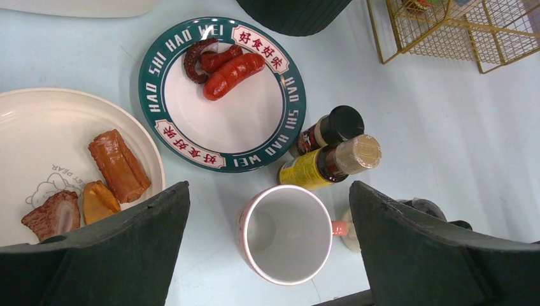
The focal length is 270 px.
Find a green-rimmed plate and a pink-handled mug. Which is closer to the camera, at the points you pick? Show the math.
Green-rimmed plate: pixel (231, 133), depth ≈ 33.4 cm
Pink-handled mug: pixel (287, 229), depth ≈ 29.6 cm
Depths: 29.6 < 33.4
Answer: pink-handled mug
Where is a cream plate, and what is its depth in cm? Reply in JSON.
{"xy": [53, 119], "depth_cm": 27.1}
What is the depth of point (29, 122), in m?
0.263
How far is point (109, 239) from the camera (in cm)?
7.6
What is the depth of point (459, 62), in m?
0.527
